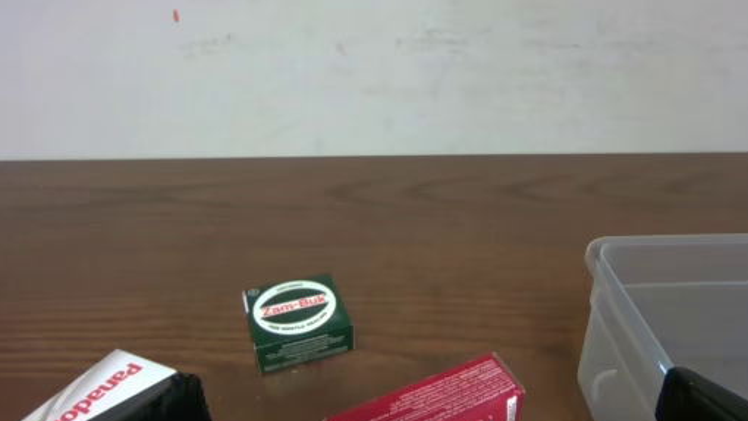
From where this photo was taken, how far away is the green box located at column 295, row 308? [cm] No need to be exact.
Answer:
32
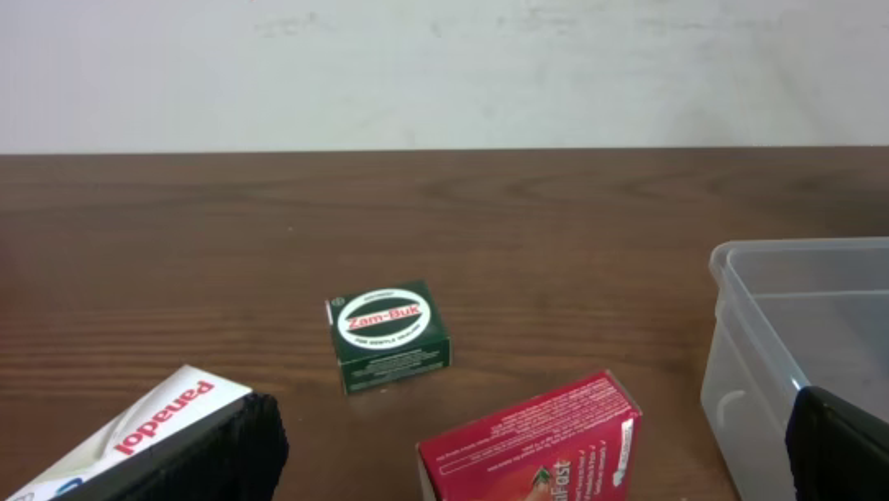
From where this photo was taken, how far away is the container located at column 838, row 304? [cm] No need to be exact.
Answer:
29
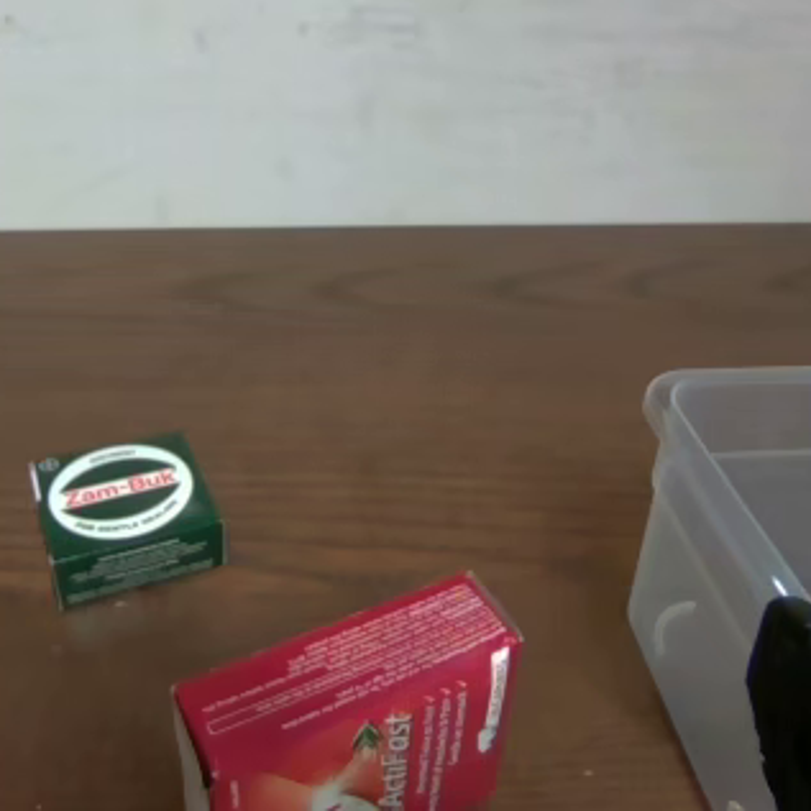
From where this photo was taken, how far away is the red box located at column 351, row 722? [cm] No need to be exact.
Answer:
20
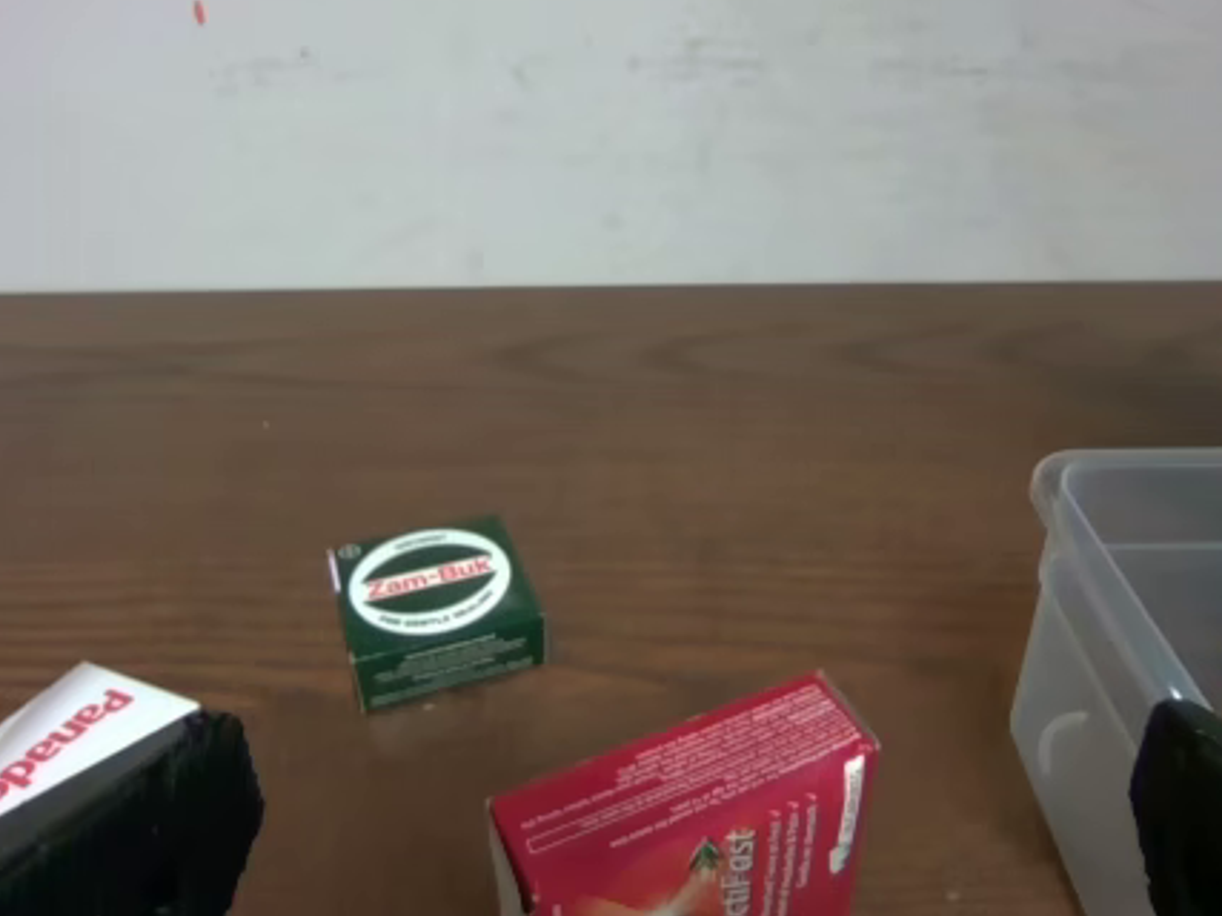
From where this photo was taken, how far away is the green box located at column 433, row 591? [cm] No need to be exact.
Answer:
32
